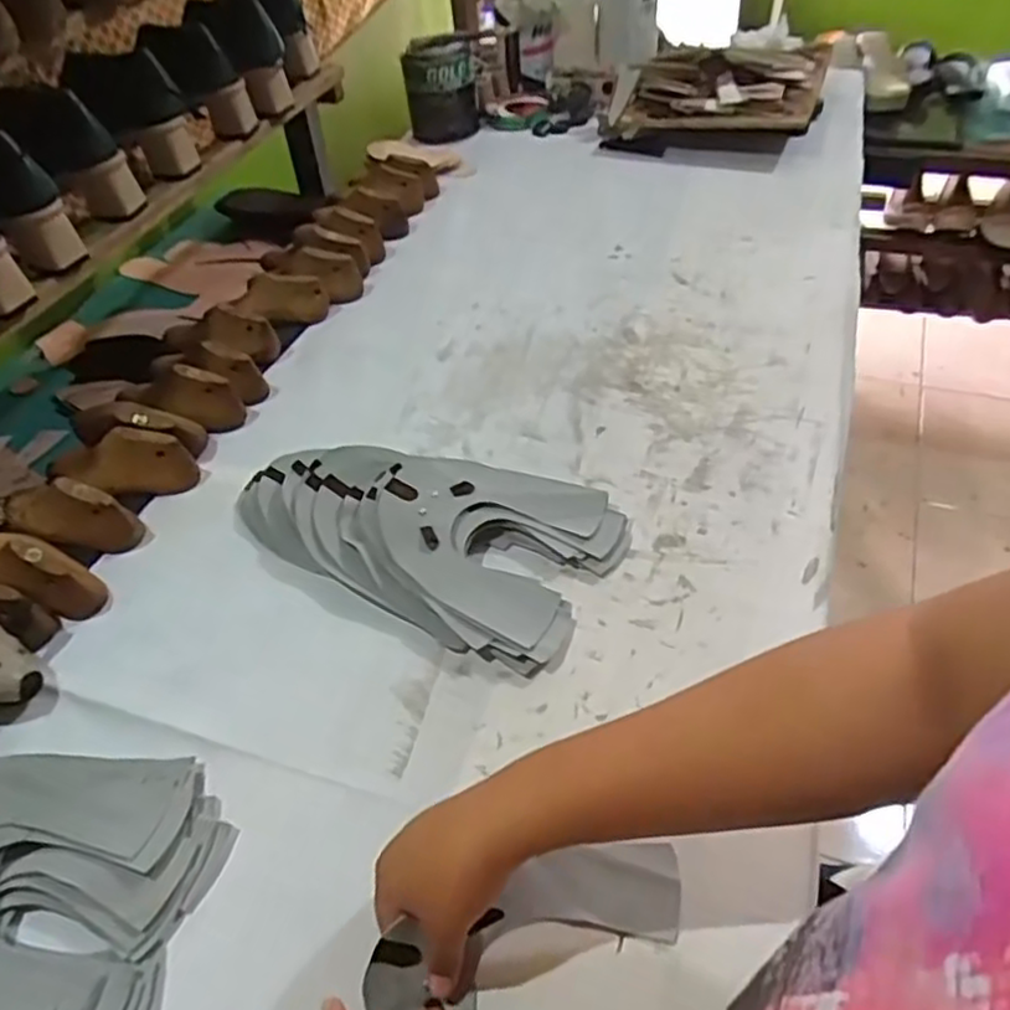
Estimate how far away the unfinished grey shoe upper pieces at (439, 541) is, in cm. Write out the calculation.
Edge pixels: (238, 497), (571, 613)
Physical size ≈ 28.8 cm
Size in the image = sqrt((571 - 238)^2 + (613 - 497)^2) = 353 px
Focal length ≈ 790 px
Depth = focal length * physical size / size in the image = 790 * 28.8 / 353 = 64.5 cm
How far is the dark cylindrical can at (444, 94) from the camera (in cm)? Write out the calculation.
Edge pixels: (439, 34), (439, 144)
Physical size ≈ 17.1 cm
Size in the image = 144 - 34 = 110 px
Depth = focal length * physical size / size in the image = 790 * 17.1 / 110 = 122.8 cm
